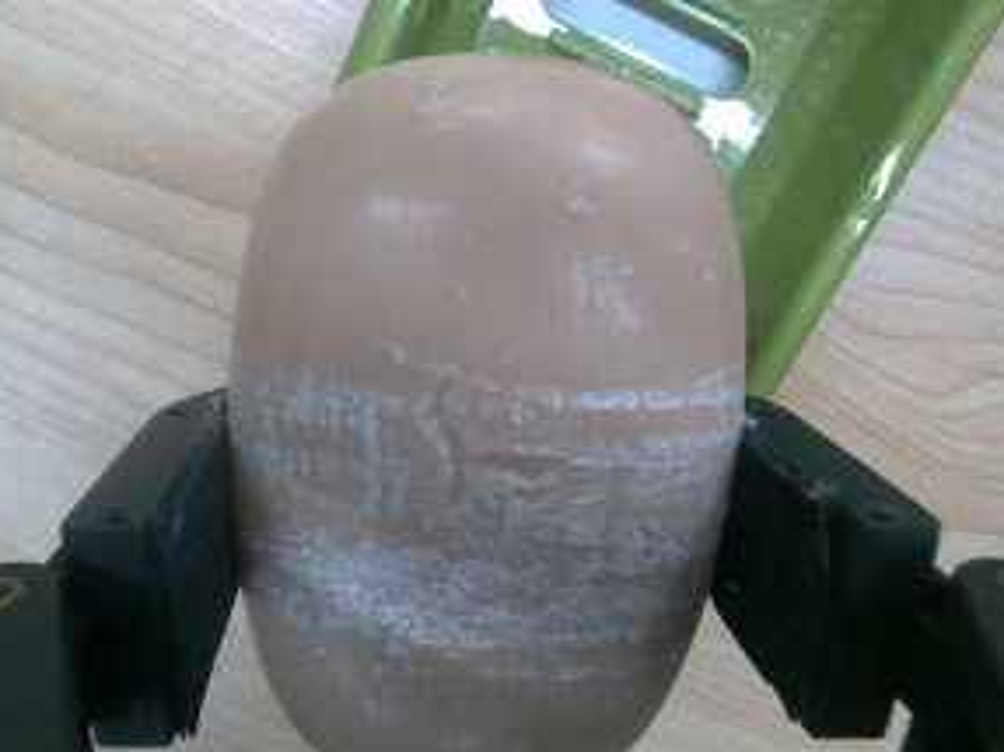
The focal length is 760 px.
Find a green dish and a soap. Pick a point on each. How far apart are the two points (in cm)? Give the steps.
Green dish: pixel (813, 82), depth ≈ 14.5 cm
Soap: pixel (488, 386), depth ≈ 6.8 cm
Gap across the image ≈ 9.3 cm
Depth gap = 14.5 − 6.8 = 7.7 cm
Total distance = √(gap across the image² + depth gap²) = √(9.3² + 7.7²) = 12.1 cm
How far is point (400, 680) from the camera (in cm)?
8.0
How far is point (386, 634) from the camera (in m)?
0.08
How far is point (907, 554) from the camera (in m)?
0.07
